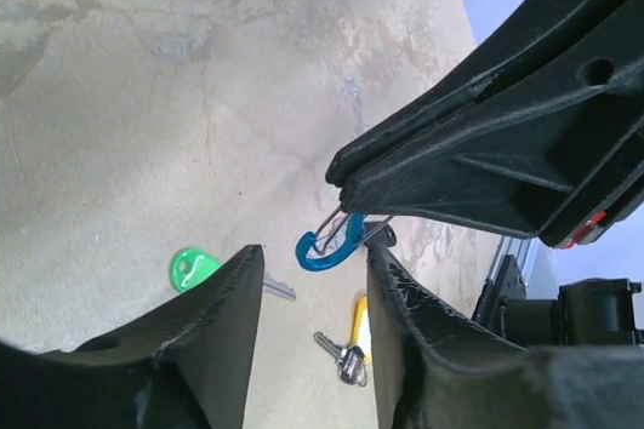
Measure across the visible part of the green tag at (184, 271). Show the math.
Actual size ~ 2.2 cm
Endpoints: (171, 281), (208, 253)
Size in the image = sqrt((208 - 171)**2 + (281 - 253)**2) = 46 px
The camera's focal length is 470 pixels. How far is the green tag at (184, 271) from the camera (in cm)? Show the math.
Distance from the camera = focal length * actual size / size in the image = 470 * 2.2 / 46 = 22.5 cm
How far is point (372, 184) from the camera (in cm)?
13.7
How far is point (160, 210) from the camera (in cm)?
22.4
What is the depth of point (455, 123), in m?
0.14
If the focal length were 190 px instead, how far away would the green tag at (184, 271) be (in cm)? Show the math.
Distance from the camera = focal length * actual size / size in the image = 190 * 2.2 / 46 = 9.1 cm
